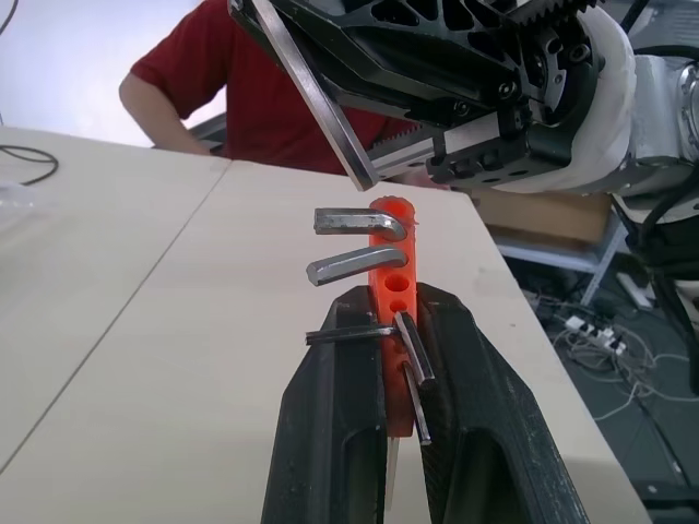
What's the length of the vector from the surface at 514,391 to the surface at 683,33, in mm? About 214 mm
In three-dimensional space, how far apart are the surface at 623,199 and the surface at 320,268, in mm? About 214 mm
which one is more distant the surface at 379,288 or the surface at 623,199 The surface at 623,199
Find the distance between the surface at 683,33 and the camera. Use mm. About 190 mm
How far away from the viewer does the surface at 514,391 sit, in mm? About 65 mm
distance camera the surface at 386,275
Use mm. About 81 mm
Find the real distance, not the image one, between the surface at 38,405 and the surface at 379,288. Use mm. About 291 mm
The surface at 38,405 and the surface at 320,268: which is further from the camera? The surface at 38,405
